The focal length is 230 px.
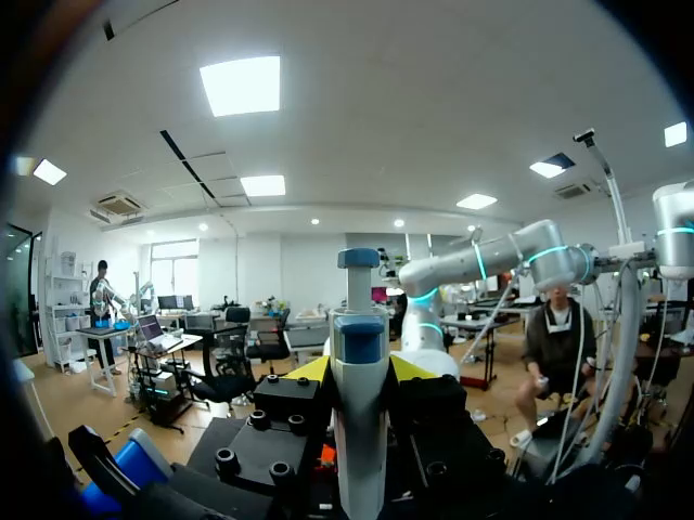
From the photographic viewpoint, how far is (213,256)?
15.116 ft

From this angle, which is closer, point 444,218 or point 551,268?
point 551,268

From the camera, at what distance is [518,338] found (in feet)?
10.320

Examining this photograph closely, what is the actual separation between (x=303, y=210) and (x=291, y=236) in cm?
149.1

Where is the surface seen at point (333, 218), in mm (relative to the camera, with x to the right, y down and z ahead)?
(-482, -1036, 4403)

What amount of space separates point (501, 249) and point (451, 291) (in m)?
4.146

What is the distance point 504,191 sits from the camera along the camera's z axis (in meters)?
3.319

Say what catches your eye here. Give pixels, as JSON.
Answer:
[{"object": "pipette", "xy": [358, 326]}]

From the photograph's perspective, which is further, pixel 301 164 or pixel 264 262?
pixel 264 262

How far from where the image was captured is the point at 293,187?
313.8 cm

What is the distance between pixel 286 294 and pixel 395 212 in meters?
2.914

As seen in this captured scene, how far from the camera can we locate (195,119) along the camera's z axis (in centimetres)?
127.9

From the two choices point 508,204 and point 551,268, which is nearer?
point 551,268

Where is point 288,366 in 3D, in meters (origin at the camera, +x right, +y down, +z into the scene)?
(-0.983, 1.357, 2.978)

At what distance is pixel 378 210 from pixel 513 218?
377.1 centimetres

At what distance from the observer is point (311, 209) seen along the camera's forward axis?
382.5 cm

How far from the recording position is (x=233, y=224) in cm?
405.3

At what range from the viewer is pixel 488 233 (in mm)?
5502
